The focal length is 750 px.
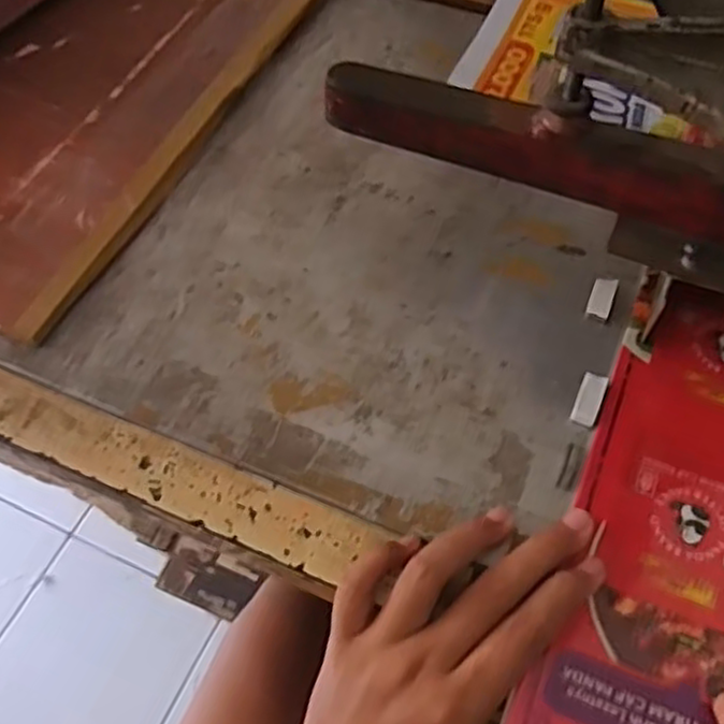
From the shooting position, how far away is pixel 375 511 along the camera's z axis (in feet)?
1.193

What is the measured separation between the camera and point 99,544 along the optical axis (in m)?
1.290

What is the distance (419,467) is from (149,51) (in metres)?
0.368

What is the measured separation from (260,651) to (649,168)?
462 mm

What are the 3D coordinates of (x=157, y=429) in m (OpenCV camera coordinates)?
(-0.106, 0.035, 0.389)

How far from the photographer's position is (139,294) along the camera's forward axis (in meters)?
0.433

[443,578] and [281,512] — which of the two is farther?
[281,512]

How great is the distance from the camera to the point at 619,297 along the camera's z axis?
0.428m

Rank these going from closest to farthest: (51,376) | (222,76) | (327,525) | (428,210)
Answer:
(327,525) → (51,376) → (428,210) → (222,76)

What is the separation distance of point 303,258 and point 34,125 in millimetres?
206

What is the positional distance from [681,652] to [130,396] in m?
0.291

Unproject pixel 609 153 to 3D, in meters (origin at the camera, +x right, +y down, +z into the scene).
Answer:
(0.125, -0.105, 0.380)

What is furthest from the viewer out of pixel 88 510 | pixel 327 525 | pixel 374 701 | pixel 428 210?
pixel 88 510

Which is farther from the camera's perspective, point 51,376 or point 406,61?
point 406,61

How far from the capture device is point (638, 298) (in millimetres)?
426

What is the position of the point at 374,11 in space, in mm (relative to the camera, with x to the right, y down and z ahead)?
(10, -271, 581)

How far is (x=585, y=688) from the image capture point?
1.038 ft

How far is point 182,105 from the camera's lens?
51.0 centimetres

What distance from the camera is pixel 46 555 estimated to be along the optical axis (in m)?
1.283

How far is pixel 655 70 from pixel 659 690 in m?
0.264

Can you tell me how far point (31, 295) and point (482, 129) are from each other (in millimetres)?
264

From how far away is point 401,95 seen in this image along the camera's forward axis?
40.0cm

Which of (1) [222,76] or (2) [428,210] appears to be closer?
(2) [428,210]
